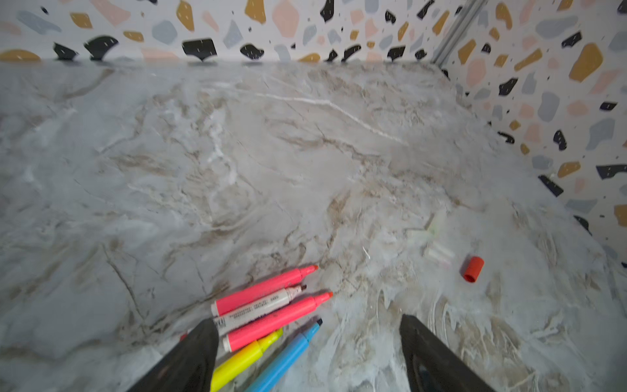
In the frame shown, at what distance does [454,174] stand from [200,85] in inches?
19.30

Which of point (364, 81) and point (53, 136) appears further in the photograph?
point (364, 81)

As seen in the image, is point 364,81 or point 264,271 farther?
point 364,81

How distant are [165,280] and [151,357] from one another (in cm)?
6.5

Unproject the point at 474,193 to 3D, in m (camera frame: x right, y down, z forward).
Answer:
(0.312, -0.022, 0.417)

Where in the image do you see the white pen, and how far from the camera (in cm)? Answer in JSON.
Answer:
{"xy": [261, 307], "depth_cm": 23.0}

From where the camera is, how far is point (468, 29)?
60.7 centimetres

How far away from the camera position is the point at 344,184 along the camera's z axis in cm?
35.3

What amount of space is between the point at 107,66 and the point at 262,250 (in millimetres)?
379

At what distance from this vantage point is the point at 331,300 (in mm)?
265

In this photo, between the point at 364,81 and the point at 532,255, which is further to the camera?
the point at 364,81

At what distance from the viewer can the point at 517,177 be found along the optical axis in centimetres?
47.4

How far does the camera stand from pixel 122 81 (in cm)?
34.4

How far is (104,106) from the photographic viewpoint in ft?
1.03

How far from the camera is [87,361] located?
0.631ft

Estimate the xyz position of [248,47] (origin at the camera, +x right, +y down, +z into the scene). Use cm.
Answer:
(-12.6, -30.4, 45.3)

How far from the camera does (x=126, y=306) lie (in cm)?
21.7

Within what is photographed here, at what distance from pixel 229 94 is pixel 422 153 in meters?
0.38

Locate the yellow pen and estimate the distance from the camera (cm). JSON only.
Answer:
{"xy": [244, 359], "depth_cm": 21.1}
